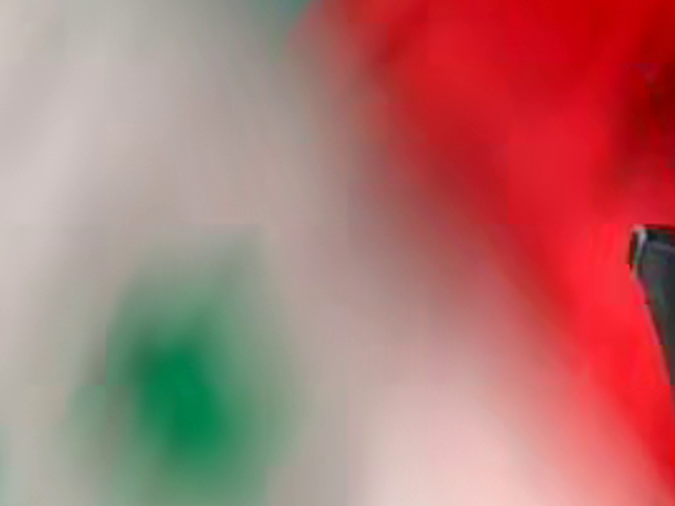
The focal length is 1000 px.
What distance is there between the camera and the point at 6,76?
19.1cm

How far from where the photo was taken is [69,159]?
0.185m

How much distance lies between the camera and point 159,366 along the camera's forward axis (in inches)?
6.54

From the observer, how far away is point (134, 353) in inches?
6.52

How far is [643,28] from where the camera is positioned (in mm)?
202

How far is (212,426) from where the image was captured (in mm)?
164

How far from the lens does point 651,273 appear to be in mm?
105

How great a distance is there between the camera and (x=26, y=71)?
0.193 metres

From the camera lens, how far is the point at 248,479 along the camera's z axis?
16.2 centimetres
